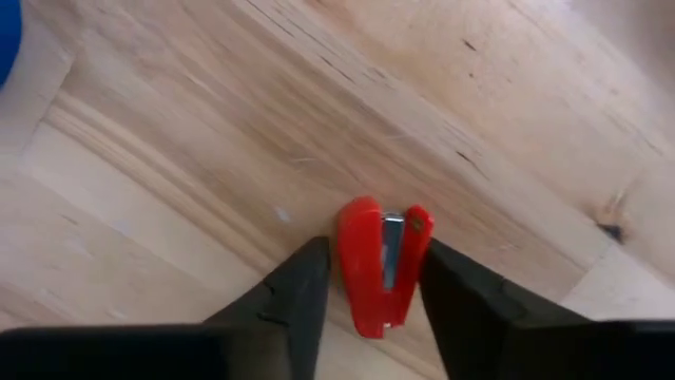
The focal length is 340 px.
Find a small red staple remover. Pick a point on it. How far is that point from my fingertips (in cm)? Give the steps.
Where the fingertips would meet: pixel (376, 247), depth ≈ 10.9 cm
Small red staple remover: pixel (383, 239), depth ≈ 10.2 cm
Forward = object depth - fingertip depth = 10.2 - 10.9 = -0.7 cm
Right of the fingertips ≈ 0.1 cm
Down from the fingertips ≈ -0.4 cm
Distance = sqrt(forward^2 + right^2 + down^2) = sqrt((-0.7)^2 + 0.1^2 + (-0.4)^2) = 0.8 cm
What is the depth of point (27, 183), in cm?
10.2
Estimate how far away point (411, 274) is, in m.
0.10
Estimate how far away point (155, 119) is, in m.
0.10
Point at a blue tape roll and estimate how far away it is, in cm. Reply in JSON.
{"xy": [11, 49], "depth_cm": 9.4}
